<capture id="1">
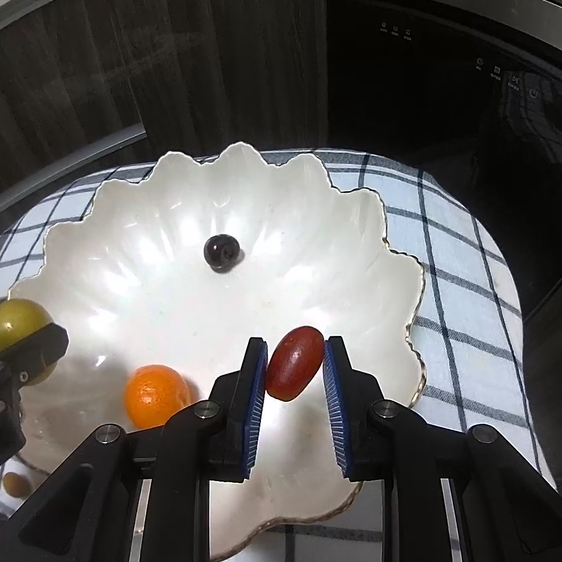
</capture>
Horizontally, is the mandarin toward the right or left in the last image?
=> left
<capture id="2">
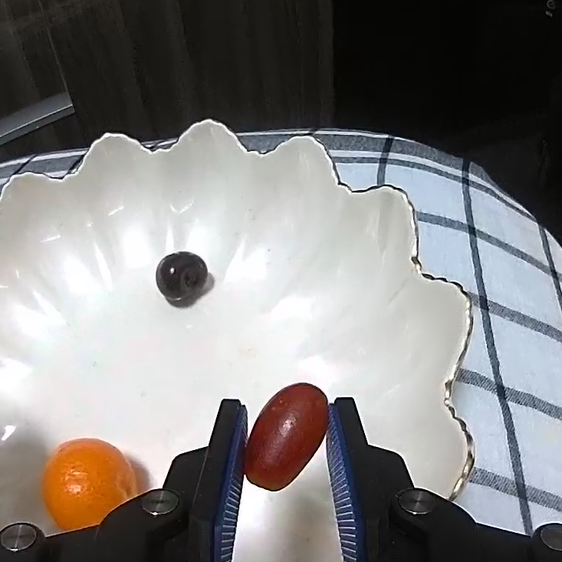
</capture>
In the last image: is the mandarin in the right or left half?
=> left
